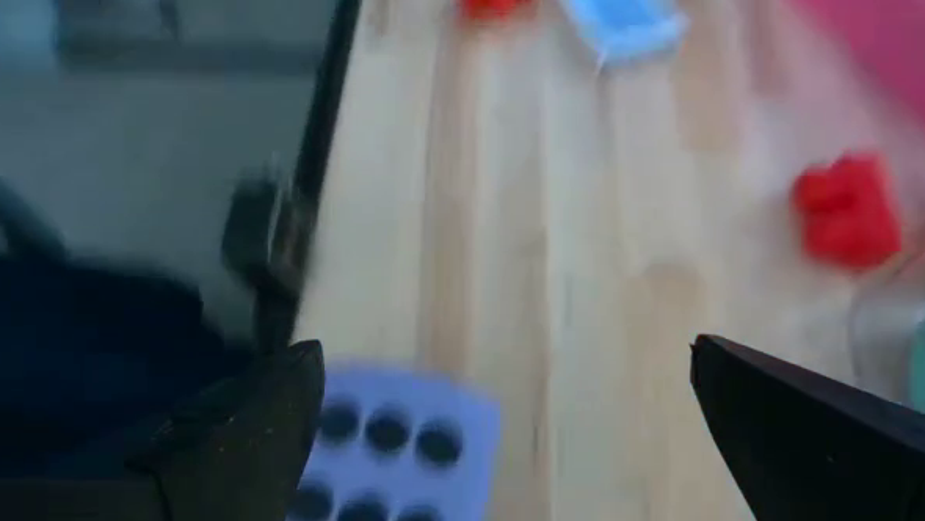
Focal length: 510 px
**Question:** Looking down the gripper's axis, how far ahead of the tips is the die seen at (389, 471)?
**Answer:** 51 millimeters.

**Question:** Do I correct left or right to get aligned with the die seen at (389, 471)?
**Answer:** Left.

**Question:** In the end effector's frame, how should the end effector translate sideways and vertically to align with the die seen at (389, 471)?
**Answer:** 40 millimeters to the left and 73 millimeters down.

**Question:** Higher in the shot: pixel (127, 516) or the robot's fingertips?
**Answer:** The robot's fingertips.

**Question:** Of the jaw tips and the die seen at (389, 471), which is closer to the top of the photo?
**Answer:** The jaw tips.

